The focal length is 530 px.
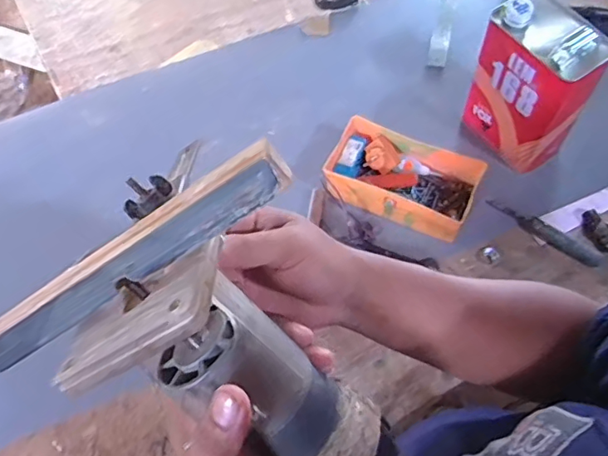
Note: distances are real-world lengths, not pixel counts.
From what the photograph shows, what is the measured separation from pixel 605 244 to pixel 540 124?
0.236 meters

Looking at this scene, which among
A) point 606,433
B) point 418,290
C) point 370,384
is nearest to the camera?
point 606,433

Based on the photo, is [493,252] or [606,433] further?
[493,252]

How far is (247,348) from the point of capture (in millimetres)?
286

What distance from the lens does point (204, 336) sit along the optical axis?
0.994 ft

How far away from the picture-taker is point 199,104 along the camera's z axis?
105.1cm

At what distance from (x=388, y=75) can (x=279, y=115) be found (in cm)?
23.4

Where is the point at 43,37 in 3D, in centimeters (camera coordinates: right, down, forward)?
(-53.9, -39.5, 116.1)

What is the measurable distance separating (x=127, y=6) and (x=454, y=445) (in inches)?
44.94

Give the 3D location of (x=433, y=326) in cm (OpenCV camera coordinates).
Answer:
(10.2, 7.8, 41.3)

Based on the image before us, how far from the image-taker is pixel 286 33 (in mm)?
1126

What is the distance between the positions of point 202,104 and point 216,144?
8.4 cm

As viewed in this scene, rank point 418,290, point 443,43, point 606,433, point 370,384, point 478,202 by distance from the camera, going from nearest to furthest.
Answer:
point 606,433, point 418,290, point 370,384, point 478,202, point 443,43

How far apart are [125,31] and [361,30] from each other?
0.504m

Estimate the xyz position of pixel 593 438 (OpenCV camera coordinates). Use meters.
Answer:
(0.167, 0.121, 0.292)

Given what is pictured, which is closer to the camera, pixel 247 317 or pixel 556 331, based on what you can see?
pixel 247 317

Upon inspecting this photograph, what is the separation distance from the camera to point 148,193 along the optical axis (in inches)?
13.11

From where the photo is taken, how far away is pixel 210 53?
1.093 m

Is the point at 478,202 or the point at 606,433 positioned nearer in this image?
the point at 606,433

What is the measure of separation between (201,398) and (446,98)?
0.889 meters

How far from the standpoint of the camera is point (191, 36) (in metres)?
1.138

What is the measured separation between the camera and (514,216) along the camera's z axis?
88.5cm

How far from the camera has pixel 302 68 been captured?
1081mm
